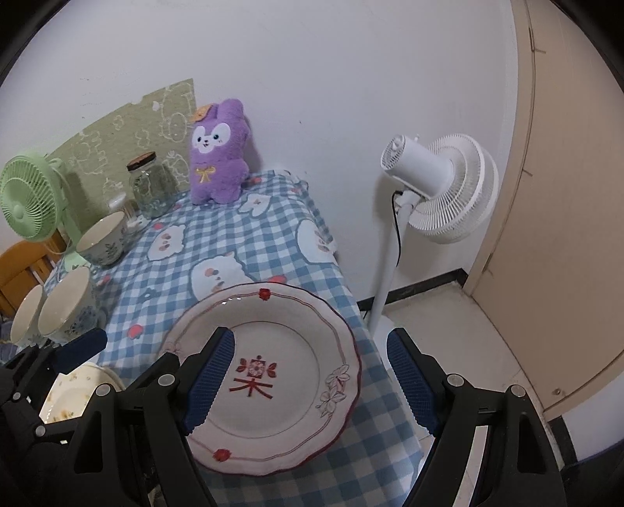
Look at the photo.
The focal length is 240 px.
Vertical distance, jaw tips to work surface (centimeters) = 8.5
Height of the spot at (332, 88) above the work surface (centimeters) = 18.8
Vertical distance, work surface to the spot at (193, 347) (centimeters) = 1.8
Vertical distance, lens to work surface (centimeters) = 20.0
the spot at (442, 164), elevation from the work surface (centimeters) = 3.8
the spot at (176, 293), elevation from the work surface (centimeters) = 0.0
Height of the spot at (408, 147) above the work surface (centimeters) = 7.3
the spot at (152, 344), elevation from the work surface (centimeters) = 0.0
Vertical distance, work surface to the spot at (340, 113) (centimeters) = 12.2
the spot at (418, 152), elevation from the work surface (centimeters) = 6.4
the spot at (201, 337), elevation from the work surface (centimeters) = 1.7
